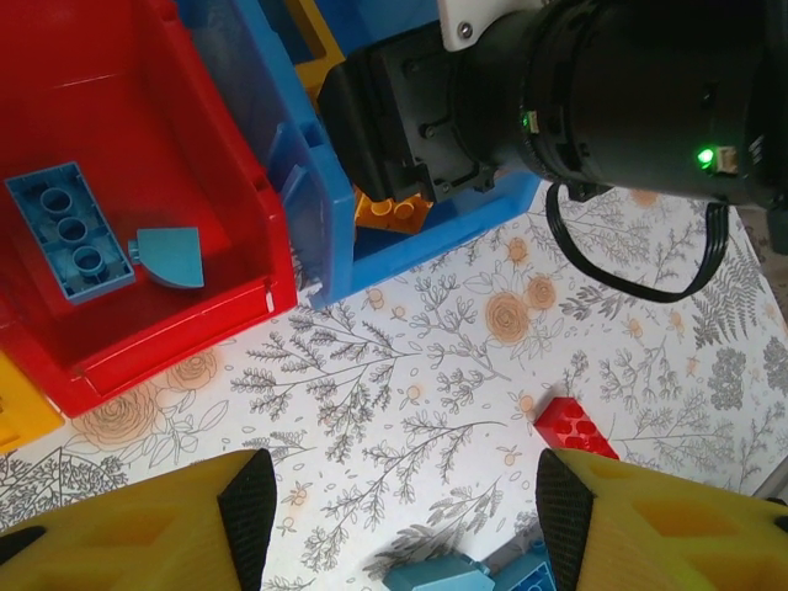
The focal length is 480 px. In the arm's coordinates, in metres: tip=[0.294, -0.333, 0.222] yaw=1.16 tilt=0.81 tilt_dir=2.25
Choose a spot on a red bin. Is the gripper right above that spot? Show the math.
Red bin: at (160, 334)
Spot straight below the gripper: (250, 436)
Error right in the picture ~ -0.049 m
Error up in the picture ~ 0.048 m
Picture right, in the arm's axes = (cos(yaw), sin(yaw)) = (cos(1.16), sin(1.16)) = (0.399, 0.917)
Picture up, in the arm's axes = (-sin(yaw), cos(yaw)) = (-0.917, 0.399)
Move = error right * picture right + error up * picture up = -0.049 * (0.399, 0.917) + 0.048 * (-0.917, 0.399) = (-0.064, -0.026) m
New position = tip + move = (0.294, -0.333) + (-0.064, -0.026) = (0.230, -0.359) m
Distance to move = sqrt((-0.064)**2 + (-0.026)**2) = 0.069 m
Lined up (within 0.02 m)? 0.069 >= 0.02, so no
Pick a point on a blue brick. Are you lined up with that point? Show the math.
Blue brick: at (70, 233)
Spot straight below the gripper: (250, 436)
Error right in the picture ~ -0.096 m
Error up in the picture ~ 0.099 m
Picture right, in the arm's axes = (cos(yaw), sin(yaw)) = (cos(1.16), sin(1.16)) = (0.399, 0.917)
Picture up, in the arm's axes = (-sin(yaw), cos(yaw)) = (-0.917, 0.399)
Move = error right * picture right + error up * picture up = -0.096 * (0.399, 0.917) + 0.099 * (-0.917, 0.399) = (-0.129, -0.049) m
New position = tip + move = (0.294, -0.333) + (-0.129, -0.049) = (0.165, -0.382) m
Distance to move = sqrt((-0.129)**2 + (-0.049)**2) = 0.138 m
Lined up (within 0.02 m)? 0.138 >= 0.02, so no
